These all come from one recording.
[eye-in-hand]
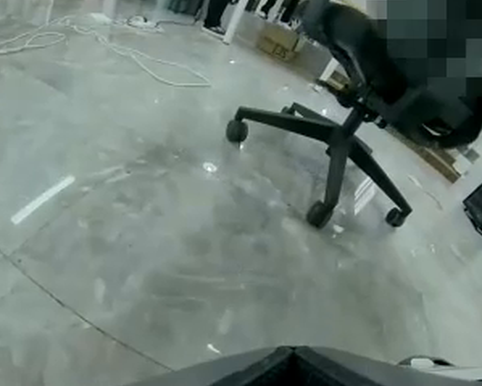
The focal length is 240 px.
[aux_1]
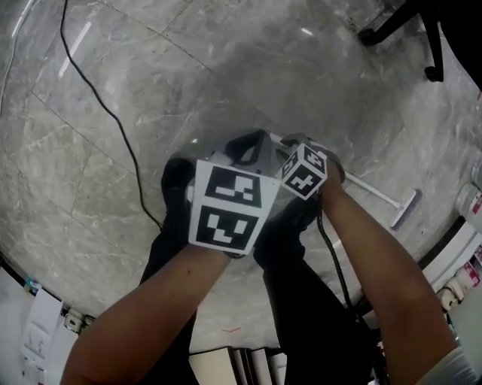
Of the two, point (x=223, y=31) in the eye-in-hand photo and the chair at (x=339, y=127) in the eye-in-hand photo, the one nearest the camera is the chair at (x=339, y=127) in the eye-in-hand photo.
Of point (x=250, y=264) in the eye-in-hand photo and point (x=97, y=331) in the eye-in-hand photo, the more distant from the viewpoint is point (x=250, y=264) in the eye-in-hand photo.
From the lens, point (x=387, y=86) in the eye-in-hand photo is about 17 in away.
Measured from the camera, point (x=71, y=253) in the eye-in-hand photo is 14 in away.
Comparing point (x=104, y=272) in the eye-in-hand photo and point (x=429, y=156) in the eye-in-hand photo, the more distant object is point (x=429, y=156) in the eye-in-hand photo.
